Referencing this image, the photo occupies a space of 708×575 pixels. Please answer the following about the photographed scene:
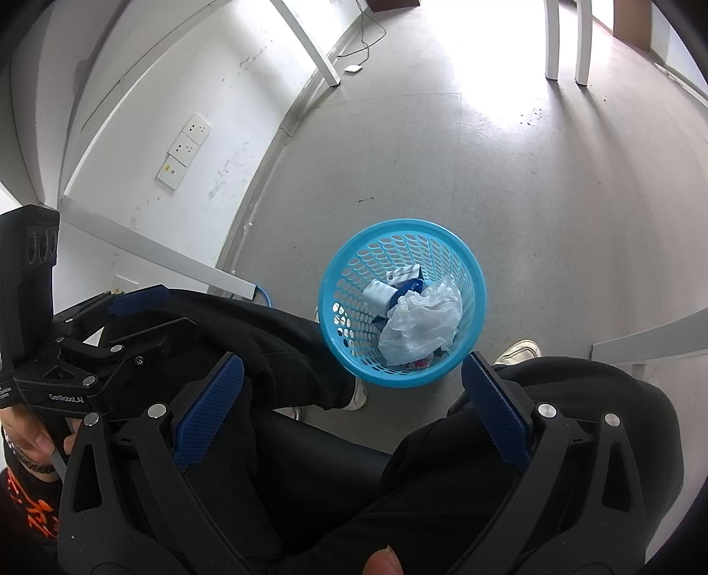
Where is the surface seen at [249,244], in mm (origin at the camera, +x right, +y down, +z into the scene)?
(-377, -127, 925)

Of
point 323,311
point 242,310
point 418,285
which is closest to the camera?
point 242,310

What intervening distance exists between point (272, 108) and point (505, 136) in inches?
35.75

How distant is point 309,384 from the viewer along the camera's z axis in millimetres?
401

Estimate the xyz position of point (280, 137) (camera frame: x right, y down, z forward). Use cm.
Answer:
(-31.2, -60.6, 101.4)

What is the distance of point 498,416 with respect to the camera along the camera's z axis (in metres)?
0.072

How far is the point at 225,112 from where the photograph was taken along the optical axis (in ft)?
2.490

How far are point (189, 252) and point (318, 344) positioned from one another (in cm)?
61.3

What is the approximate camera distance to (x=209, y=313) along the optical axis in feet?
0.971

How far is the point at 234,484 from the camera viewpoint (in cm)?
17.5

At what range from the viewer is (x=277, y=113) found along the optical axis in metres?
0.974

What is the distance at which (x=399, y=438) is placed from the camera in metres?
0.541

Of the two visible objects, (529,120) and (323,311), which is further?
(529,120)

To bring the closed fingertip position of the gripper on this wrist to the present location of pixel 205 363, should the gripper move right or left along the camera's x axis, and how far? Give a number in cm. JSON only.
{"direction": "left", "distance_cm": 15.5}

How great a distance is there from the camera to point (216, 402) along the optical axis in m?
0.078

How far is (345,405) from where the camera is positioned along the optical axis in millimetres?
539

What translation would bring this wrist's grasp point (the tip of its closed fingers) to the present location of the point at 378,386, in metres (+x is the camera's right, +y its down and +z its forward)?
(0.057, 0.217, 0.473)

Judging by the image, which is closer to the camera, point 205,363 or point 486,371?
point 486,371

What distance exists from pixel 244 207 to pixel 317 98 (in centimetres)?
65.7

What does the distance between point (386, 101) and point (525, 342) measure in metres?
0.958

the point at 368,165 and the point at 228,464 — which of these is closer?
the point at 228,464

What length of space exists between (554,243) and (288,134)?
1082mm

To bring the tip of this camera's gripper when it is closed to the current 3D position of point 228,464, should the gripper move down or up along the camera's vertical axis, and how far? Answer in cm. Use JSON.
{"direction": "down", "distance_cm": 13.5}

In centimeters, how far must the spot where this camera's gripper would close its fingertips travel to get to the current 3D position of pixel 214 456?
18.7

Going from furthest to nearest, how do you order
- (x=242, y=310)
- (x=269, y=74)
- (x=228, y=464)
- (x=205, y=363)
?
1. (x=269, y=74)
2. (x=242, y=310)
3. (x=205, y=363)
4. (x=228, y=464)

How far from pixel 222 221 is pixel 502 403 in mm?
986

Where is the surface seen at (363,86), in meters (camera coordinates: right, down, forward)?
(0.045, -0.861, 0.981)
